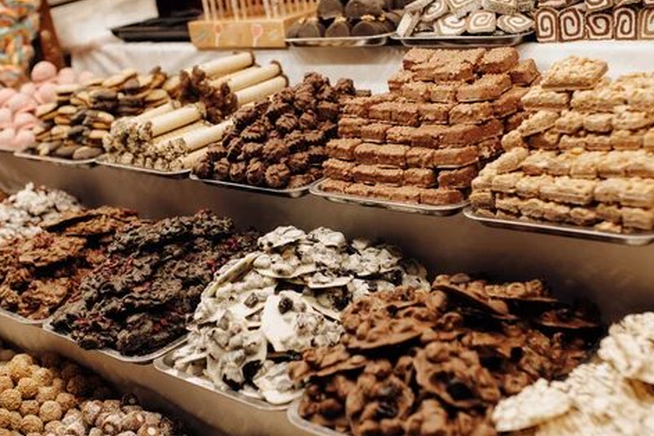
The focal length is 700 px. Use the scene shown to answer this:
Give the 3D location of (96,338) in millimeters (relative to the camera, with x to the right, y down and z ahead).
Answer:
(-832, 433, 2555)

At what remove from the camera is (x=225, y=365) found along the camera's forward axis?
2.23 m

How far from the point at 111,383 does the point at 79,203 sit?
1.42 m

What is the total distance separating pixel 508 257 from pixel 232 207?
52.9 inches

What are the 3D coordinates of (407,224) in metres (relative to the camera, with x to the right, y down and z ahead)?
(0.31, 0.02, 2.70)

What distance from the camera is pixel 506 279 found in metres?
2.52

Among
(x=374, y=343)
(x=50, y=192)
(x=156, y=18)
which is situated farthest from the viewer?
(x=156, y=18)

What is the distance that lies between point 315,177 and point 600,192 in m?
1.18

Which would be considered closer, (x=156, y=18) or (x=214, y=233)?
(x=214, y=233)

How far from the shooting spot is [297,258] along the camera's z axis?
250cm

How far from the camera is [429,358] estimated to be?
1.89m

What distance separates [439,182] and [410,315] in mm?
563

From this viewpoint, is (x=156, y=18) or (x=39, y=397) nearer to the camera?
(x=39, y=397)

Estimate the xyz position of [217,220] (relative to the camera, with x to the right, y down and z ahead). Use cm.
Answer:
(-45, 1, 289)

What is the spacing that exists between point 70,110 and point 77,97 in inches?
3.1

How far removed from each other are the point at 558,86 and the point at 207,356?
142 cm

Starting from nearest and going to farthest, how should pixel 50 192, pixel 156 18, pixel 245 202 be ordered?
pixel 245 202 → pixel 50 192 → pixel 156 18

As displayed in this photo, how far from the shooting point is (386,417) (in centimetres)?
184

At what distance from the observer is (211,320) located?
2.39 m

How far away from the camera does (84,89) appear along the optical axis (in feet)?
12.9

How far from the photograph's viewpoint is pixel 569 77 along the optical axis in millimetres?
2127

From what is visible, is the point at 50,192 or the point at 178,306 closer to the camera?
the point at 178,306

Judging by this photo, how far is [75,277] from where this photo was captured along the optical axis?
3.10 m
